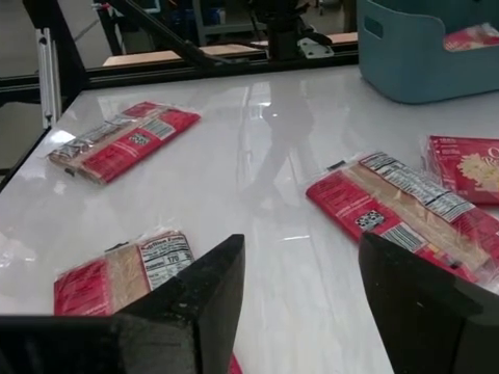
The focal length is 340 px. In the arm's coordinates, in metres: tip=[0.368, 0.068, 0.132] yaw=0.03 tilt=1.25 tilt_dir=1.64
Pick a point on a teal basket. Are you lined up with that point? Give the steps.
Teal basket: at (418, 73)
Spot straight below the gripper: below the picture
Offset right in the picture ~ 0.166 m
Offset up in the picture ~ 0.343 m
Picture right, in the arm's axes = (cos(yaw), sin(yaw)) = (cos(0.03), sin(0.03)) = (1.000, 0.030)
Picture up, in the arm's axes = (-sin(yaw), cos(yaw)) = (-0.030, 1.000)
Move = offset right * picture right + offset up * picture up = 0.166 * (1.000, 0.030) + 0.343 * (-0.030, 1.000) = (0.156, 0.348) m
Target = tip + move = (0.368, 0.068) + (0.156, 0.348) = (0.524, 0.416) m
Length of the move = sqrt(0.156**2 + 0.348**2) = 0.381 m
Lined up (within 0.02 m)? 0.381 >= 0.02, so no
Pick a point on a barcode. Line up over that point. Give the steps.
Barcode: at (399, 234)
Spot straight below the gripper: below the picture
Offset right in the picture ~ 0.080 m
Offset up in the picture ~ 0.115 m
Picture right, in the arm's axes = (cos(yaw), sin(yaw)) = (cos(0.03), sin(0.03)) = (1.000, 0.030)
Picture up, in the arm's axes = (-sin(yaw), cos(yaw)) = (-0.030, 1.000)
Move = offset right * picture right + offset up * picture up = 0.080 * (1.000, 0.030) + 0.115 * (-0.030, 1.000) = (0.077, 0.117) m
Target = tip + move = (0.368, 0.068) + (0.077, 0.117) = (0.445, 0.185) m
Length of the move = sqrt(0.077**2 + 0.117**2) = 0.140 m
Already lined up (within 0.02 m)? 0.140 >= 0.02, so no
